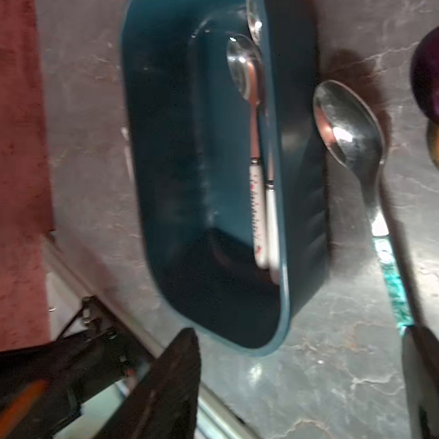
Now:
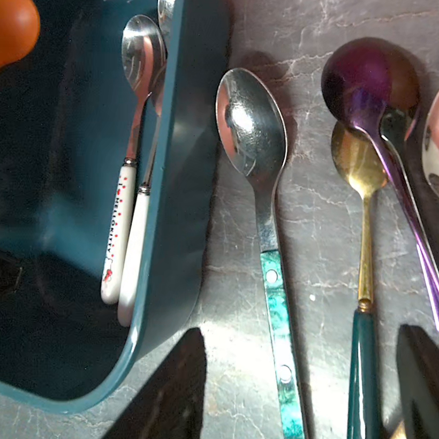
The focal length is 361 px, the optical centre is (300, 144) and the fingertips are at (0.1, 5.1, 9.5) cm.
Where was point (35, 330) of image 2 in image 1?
[219, 287]
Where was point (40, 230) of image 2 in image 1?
[205, 211]
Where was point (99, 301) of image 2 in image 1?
[256, 266]
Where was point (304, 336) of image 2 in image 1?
[420, 302]
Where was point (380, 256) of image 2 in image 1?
out of view
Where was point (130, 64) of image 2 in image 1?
[238, 79]
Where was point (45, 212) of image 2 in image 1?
[204, 198]
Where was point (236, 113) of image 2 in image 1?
[334, 125]
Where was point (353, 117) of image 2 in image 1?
out of view
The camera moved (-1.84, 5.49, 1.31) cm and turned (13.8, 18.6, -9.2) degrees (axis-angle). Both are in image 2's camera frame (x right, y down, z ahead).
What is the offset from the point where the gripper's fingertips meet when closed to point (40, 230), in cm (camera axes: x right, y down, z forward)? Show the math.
Match in image 1: (205, 211)
Lens distortion: small
With the camera's turn undone = (205, 211) rotated by (-13.8, -18.6, 9.2) degrees = (26, 296)
Shift in y = 296 - 230 = 66 px
Pixels from centre = 296 - 144 = 152 px
Depth = (focal length × move down - pixels from centre × move ahead) / shift = (361 × 5.49 - 152 × 1.31) / 66 = (1981.89 - 199.12) / 66 = 1782.77 / 66 = 27.0 cm
Right of the camera ≈ -19.4 cm
Down from the camera ≈ 6.0 cm
Offset = (right, down, depth) - fingertips = (-19.4, 6.0, 27.0) - (0.1, 5.1, 9.5) = (-19.5, 0.9, 17.5) cm
Between the fingers? no
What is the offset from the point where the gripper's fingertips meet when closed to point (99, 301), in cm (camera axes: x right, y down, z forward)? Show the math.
Match in image 1: (256, 266)
Lens distortion: small
With the camera's turn undone = (256, 266) rotated by (-13.8, -18.6, 9.2) degrees = (79, 374)
Shift in y = 374 - 301 = 73 px
Pixels from centre = 374 - 144 = 230 px
Depth = (focal length × move down - pixels from centre × move ahead) / shift = (361 × 5.49 - 230 × 1.31) / 73 = (1981.89 - 301.3) / 73 = 1680.59 / 73 = 23.0 cm
Right of the camera ≈ -12.8 cm
Down from the camera ≈ 9.3 cm
Offset = (right, down, depth) - fingertips = (-12.8, 9.3, 23.0) - (0.1, 5.1, 9.5) = (-12.9, 4.2, 13.5) cm
Between the fingers? no
